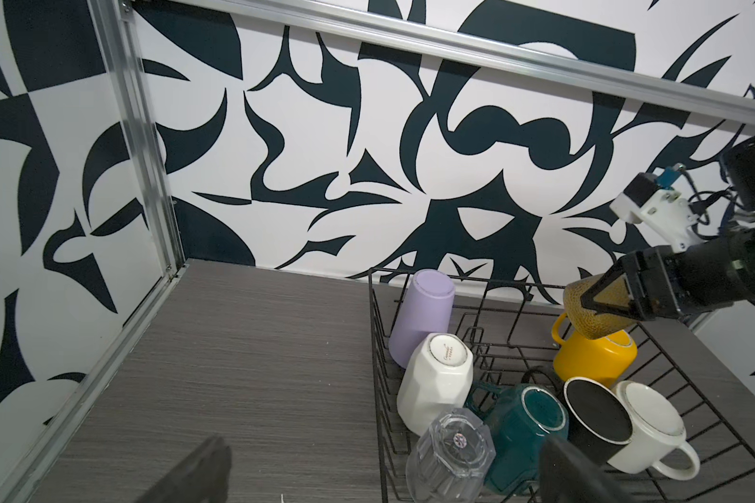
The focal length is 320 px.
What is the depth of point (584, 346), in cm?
48.5
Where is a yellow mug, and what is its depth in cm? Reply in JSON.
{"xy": [599, 359], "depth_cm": 47.0}
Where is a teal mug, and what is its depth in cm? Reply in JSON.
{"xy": [526, 416], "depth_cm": 32.2}
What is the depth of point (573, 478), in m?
0.072
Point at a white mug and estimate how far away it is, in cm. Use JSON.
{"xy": [434, 390], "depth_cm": 35.5}
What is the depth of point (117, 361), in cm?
42.7
